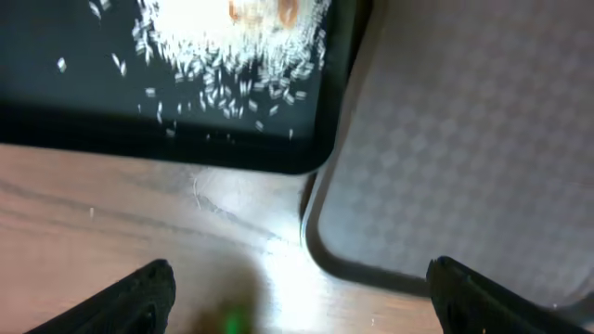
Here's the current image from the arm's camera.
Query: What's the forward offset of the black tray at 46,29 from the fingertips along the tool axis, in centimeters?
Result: About 14.2 centimeters along the axis.
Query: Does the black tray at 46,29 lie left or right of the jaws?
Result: My answer: left.
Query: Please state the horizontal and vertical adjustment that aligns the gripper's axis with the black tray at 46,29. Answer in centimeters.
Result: You'd move 16.3 centimeters left and 6.8 centimeters up.
